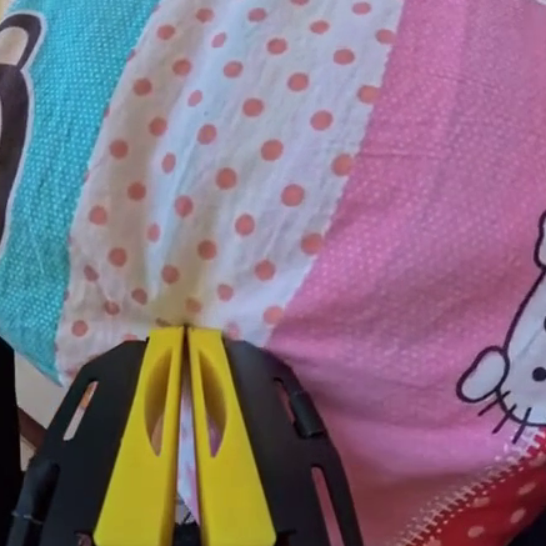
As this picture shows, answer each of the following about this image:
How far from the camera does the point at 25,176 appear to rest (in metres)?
0.151

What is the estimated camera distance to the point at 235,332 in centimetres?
14.0

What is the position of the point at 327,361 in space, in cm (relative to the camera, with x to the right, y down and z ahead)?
(2.2, 3.3, 13.2)

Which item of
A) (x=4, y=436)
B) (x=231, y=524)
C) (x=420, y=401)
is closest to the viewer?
(x=231, y=524)

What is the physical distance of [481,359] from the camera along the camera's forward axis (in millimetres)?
122

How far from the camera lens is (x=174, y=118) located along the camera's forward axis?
14.9cm

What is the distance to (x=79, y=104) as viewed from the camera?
147 mm

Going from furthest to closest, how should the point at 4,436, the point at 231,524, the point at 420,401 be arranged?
the point at 4,436 → the point at 420,401 → the point at 231,524

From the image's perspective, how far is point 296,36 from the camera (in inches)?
5.60

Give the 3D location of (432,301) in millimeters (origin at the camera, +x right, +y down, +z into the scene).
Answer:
(60, 9, 126)

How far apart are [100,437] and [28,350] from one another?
147 millimetres

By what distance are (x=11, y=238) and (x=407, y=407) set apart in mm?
209

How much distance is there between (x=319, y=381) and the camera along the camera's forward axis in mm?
133

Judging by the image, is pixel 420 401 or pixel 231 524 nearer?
pixel 231 524

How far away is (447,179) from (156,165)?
0.120m

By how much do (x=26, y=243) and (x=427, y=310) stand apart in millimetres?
191

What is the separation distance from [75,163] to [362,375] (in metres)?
0.160

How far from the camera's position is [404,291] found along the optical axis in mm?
128

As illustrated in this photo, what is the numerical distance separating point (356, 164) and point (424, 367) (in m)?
0.080

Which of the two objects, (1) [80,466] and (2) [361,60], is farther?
(2) [361,60]

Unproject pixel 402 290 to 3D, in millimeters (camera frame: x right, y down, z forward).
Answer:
(48, 5, 128)

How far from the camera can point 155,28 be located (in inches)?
5.79
